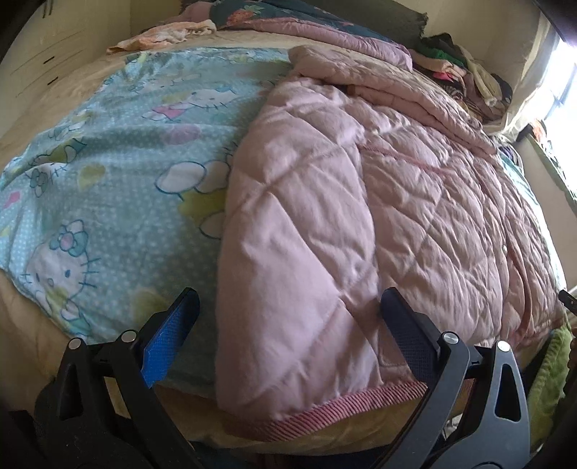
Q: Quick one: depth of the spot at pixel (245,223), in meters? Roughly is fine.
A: 0.10 meters
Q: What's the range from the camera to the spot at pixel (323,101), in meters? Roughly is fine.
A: 0.21 meters
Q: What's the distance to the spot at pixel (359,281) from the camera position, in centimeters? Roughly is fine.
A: 11 centimeters
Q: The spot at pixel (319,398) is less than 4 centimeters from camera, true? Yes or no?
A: No
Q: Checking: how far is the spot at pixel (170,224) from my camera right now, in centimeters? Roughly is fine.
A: 13 centimeters
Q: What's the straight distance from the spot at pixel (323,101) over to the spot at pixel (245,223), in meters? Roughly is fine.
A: 0.18 meters
